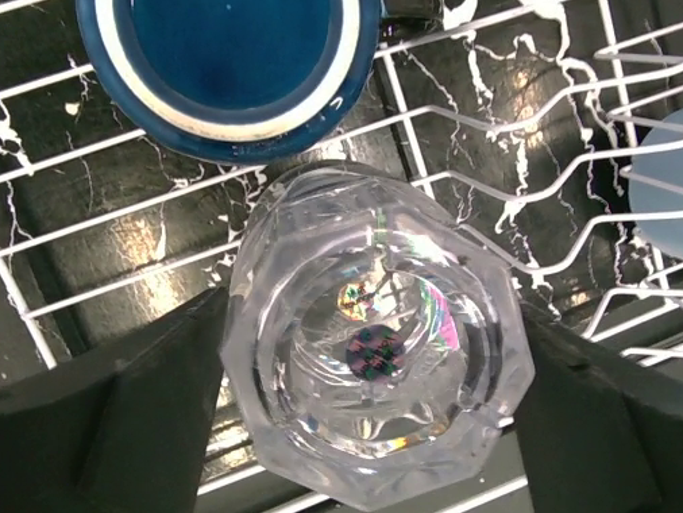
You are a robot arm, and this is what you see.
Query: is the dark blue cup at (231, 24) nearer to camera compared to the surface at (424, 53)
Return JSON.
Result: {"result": true}
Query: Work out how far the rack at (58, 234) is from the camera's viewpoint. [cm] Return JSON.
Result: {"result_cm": 25.1}
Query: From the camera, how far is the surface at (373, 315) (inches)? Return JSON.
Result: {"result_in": 4.3}
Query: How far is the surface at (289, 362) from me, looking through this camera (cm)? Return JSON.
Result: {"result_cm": 11.0}
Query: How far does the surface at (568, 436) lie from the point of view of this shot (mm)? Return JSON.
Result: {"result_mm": 73}
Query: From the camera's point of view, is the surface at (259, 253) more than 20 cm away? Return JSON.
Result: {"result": false}
